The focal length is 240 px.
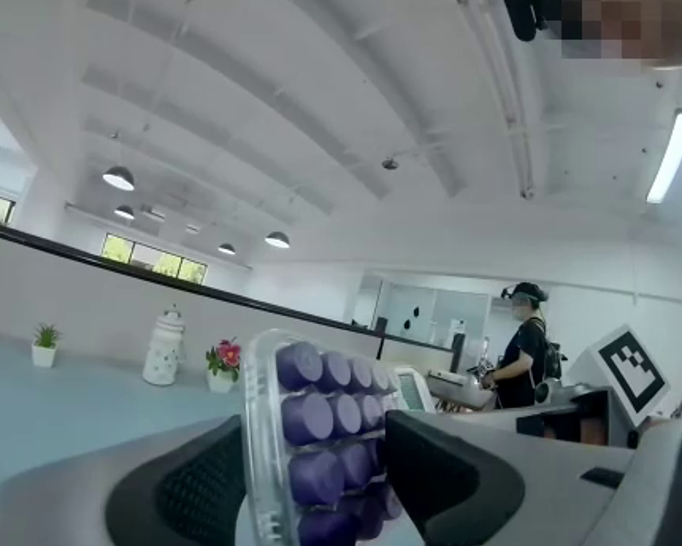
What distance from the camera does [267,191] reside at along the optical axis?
4.910 m

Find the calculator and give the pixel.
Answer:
(313, 451)

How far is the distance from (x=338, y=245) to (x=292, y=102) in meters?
2.916

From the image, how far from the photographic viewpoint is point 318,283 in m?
5.385

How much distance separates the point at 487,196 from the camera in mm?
3570

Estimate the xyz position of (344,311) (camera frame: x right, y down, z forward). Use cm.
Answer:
(8.7, 79.5, 486.7)

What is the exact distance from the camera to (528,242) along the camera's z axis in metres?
2.963

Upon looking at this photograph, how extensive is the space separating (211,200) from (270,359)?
6.096 meters

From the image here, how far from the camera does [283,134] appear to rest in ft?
11.320

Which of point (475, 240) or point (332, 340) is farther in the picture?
point (475, 240)

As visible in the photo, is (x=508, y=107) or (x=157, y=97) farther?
(x=157, y=97)

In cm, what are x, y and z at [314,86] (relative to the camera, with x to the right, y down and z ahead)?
(-27.8, -235.3, 263.3)

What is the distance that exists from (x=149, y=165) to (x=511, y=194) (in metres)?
6.583

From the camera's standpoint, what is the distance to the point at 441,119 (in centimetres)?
268.4

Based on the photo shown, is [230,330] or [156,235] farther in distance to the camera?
[156,235]

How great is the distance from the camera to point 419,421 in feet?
0.239

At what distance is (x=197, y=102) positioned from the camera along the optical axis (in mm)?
2810

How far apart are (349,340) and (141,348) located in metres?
0.902
